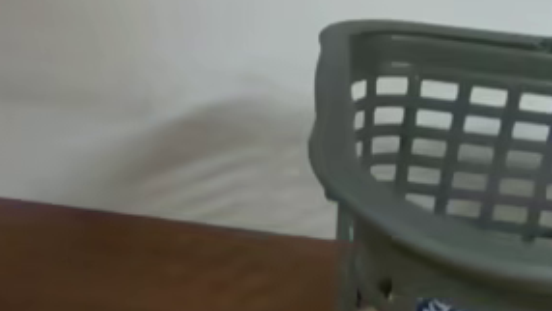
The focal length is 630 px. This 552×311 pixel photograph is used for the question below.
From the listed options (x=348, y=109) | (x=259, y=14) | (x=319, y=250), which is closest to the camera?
(x=348, y=109)

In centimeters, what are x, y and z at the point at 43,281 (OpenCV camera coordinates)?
(-21.2, 11.3, 58.3)

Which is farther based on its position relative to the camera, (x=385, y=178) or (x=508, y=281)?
(x=385, y=178)

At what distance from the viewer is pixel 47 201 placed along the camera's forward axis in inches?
27.46

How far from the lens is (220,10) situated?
1.970 ft

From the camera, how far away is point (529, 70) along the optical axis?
449mm

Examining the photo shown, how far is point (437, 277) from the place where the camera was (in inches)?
8.50

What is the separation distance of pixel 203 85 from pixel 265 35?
8.3 centimetres

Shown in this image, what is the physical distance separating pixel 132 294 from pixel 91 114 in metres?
0.193

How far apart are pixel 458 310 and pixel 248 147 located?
449 millimetres

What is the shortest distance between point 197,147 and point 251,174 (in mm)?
64

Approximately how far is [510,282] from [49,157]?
0.579 meters

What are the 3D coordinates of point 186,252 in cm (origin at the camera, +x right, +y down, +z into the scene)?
(-9.1, 9.6, 64.7)

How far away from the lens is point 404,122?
1.533ft

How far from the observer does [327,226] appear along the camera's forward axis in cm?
69.5

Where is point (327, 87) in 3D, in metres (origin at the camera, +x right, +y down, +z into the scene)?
(0.025, -0.034, 0.310)

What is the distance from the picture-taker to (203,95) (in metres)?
0.638

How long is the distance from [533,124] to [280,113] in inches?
10.11

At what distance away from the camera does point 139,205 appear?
0.694 metres

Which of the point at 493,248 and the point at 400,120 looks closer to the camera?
the point at 493,248

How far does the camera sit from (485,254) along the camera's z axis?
0.190 m

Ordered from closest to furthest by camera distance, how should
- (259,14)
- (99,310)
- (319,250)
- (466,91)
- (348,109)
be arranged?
(348,109) → (466,91) → (99,310) → (259,14) → (319,250)

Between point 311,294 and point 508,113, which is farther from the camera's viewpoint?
point 311,294
